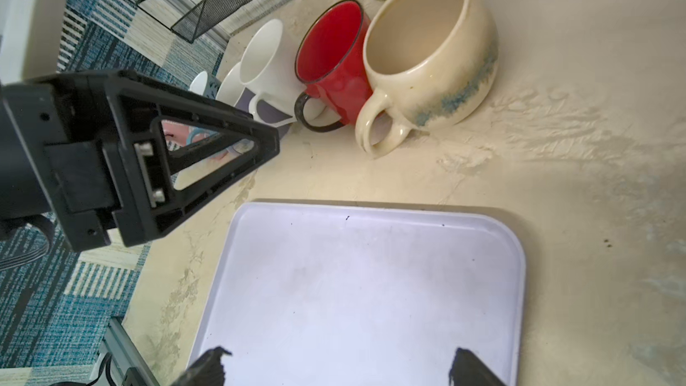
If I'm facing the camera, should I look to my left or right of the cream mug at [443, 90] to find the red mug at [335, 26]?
right

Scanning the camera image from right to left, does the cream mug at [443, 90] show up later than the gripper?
no

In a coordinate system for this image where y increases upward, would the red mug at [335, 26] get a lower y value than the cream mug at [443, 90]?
no

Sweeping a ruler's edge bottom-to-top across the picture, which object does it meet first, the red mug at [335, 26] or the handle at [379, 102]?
the handle

